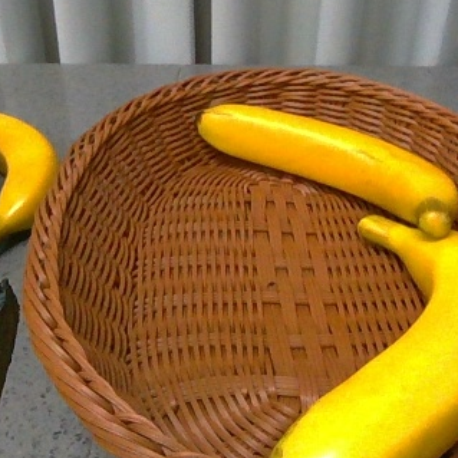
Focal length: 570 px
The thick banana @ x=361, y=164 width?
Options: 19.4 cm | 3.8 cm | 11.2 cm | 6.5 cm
3.8 cm
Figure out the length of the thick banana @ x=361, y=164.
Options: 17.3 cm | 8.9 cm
17.3 cm
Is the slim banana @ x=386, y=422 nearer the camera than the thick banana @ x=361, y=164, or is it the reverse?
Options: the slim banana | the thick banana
the slim banana
